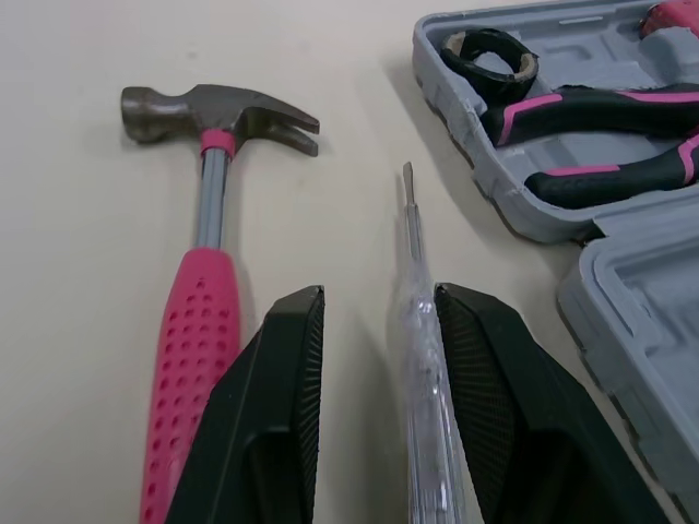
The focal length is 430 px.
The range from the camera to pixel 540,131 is 0.171 meters.
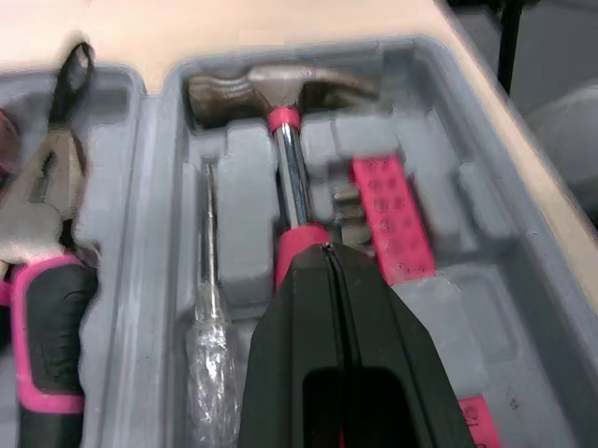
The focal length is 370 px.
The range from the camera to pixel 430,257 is 0.108 meters.
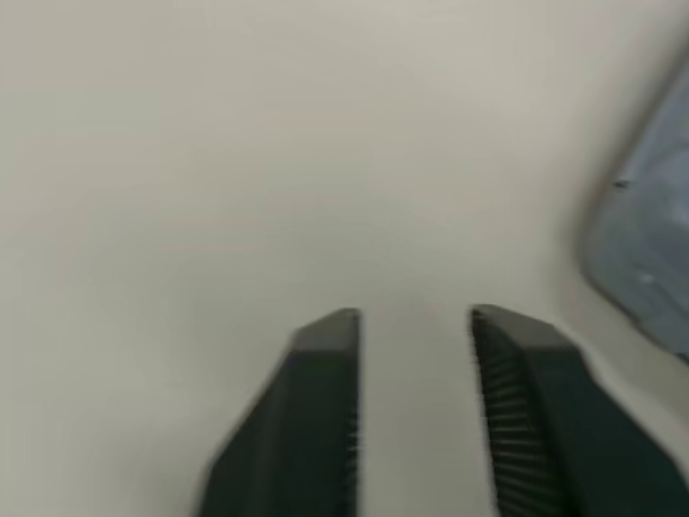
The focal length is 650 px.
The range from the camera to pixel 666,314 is 0.159 meters.
